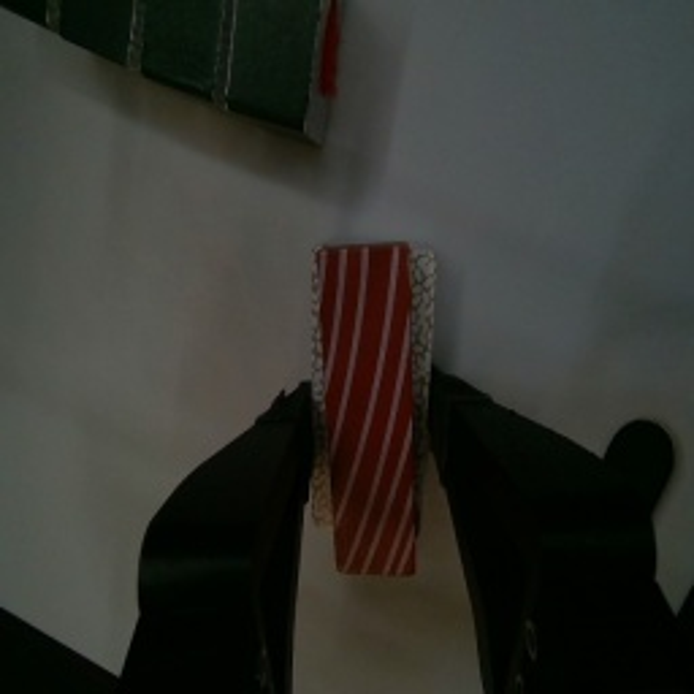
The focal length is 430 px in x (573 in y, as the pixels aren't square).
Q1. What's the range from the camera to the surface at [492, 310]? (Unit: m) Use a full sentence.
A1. The surface at [492, 310] is at a depth of 0.147 m.

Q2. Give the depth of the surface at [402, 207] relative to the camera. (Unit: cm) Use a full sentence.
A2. The surface at [402, 207] appears at a camera distance of 14.6 cm.

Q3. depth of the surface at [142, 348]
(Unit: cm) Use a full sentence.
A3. Along the camera's viewing axis, the surface at [142, 348] is 17.2 cm out.

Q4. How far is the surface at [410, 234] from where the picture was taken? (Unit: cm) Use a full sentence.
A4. Seen from the camera, the surface at [410, 234] lies at a depth of 14.7 cm.

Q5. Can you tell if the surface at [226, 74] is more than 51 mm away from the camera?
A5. Yep

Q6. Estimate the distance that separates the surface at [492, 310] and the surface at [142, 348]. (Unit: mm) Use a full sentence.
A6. The 3D distance between the surface at [492, 310] and the surface at [142, 348] comes to 136 mm.

